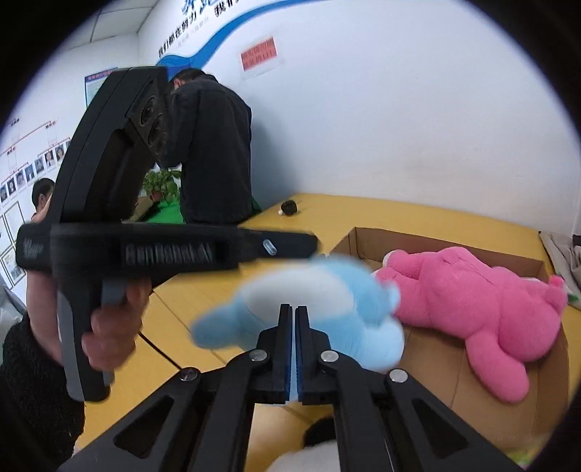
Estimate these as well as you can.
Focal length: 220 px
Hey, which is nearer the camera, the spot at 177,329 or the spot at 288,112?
The spot at 177,329.
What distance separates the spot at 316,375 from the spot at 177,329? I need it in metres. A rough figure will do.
0.43 meters.
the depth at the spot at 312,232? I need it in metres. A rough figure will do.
0.67 meters.
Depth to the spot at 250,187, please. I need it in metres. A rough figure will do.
0.91 meters.
